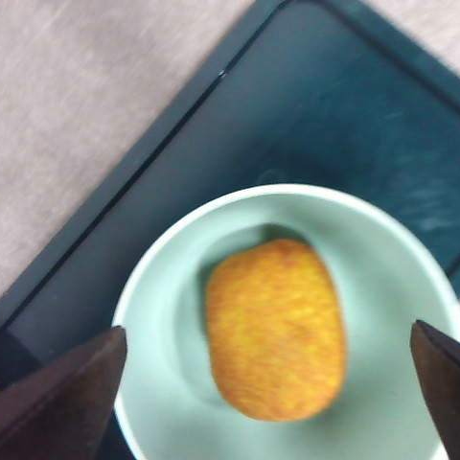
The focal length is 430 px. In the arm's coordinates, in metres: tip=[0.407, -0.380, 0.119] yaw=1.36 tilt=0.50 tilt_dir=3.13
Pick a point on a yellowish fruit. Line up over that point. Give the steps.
Yellowish fruit: pixel (275, 331)
Spot straight below the gripper: (284, 324)
Gap right in the picture ≈ -0.003 m
Gap up in the picture ≈ -0.003 m
Picture right, in the arm's axes = (cos(yaw), sin(yaw)) = (cos(1.36), sin(1.36)) = (0.209, 0.978)
Picture up, in the arm's axes = (-sin(yaw), cos(yaw)) = (-0.978, 0.209)
Move = gap right × picture right + gap up × picture up = -0.003 × (0.209, 0.978) + (-0.003) × (-0.978, 0.209) = (0.002, -0.004) m
Target = tip + move = (0.407, -0.380) + (0.002, -0.004) = (0.409, -0.384) m
Length of the move = √(0.002² + (-0.004)²) = 0.004 m
Already lined up (within 0.02 m)? 0.004 < 0.02, so yes
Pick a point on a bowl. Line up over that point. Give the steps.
Bowl: pixel (388, 287)
Spot straight below the gripper: (284, 324)
Gap right in the picture ≈ 0.040 m
Gap up in the picture ≈ 0.013 m
Picture right, in the arm's axes = (cos(yaw), sin(yaw)) = (cos(1.36), sin(1.36)) = (0.209, 0.978)
Picture up, in the arm's axes = (-sin(yaw), cos(yaw)) = (-0.978, 0.209)
Move = gap right × picture right + gap up × picture up = 0.040 × (0.209, 0.978) + 0.013 × (-0.978, 0.209) = (-0.004, 0.042) m
Target = tip + move = (0.407, -0.380) + (-0.004, 0.042) = (0.403, -0.338) m
Length of the move = √((-0.004)² + 0.042²) = 0.042 m
Already lined up (within 0.02 m)? 0.042 ≥ 0.02, so no
